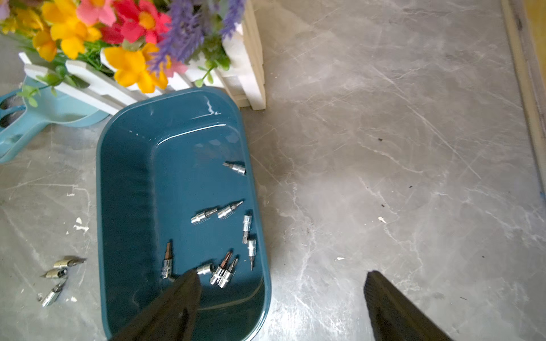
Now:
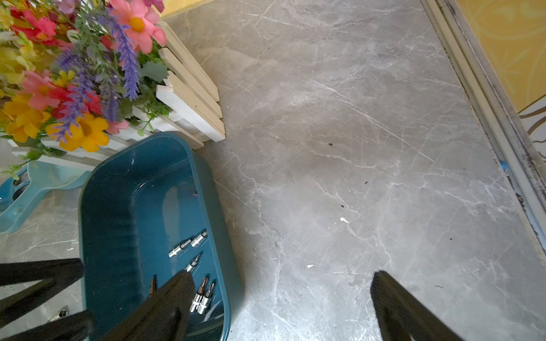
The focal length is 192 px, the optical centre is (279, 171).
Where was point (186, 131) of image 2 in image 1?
[229, 91]
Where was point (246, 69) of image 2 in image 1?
[298, 35]
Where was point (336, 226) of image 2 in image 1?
[373, 225]
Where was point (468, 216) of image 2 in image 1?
[503, 238]
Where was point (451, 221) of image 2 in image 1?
[486, 240]
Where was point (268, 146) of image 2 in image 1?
[313, 128]
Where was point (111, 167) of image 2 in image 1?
[139, 113]
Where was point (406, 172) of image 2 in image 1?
[452, 184]
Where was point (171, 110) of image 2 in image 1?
[230, 63]
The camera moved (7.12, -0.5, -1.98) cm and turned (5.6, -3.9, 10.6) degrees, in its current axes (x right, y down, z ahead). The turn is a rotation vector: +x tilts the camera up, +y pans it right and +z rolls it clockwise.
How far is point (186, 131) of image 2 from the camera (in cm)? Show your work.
Match in image 1: (229, 91)
Lens distortion: small, but non-square pixels can throw off triangulation
Depth ≈ 26.6 cm
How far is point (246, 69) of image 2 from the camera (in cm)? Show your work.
Match in image 1: (298, 35)
Lens distortion: small, but non-square pixels can throw off triangulation
Depth ≈ 32.4 cm
